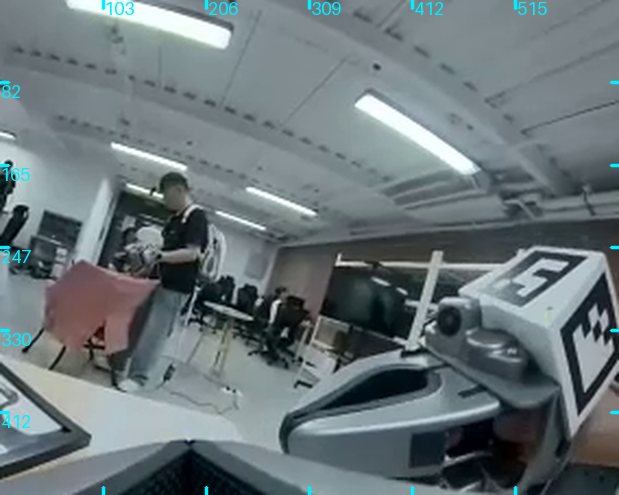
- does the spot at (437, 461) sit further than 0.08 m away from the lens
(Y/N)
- Y
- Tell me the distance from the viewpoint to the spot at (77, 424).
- Roughly 0.26 m
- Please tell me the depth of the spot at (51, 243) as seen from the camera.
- Roughly 3.59 m
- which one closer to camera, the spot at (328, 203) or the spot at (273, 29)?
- The spot at (273, 29)
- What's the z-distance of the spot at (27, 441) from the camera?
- Roughly 0.19 m
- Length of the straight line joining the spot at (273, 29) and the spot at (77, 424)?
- Roughly 2.82 m
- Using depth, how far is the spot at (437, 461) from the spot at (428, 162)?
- Roughly 4.04 m
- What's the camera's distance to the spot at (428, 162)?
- Roughly 3.84 m
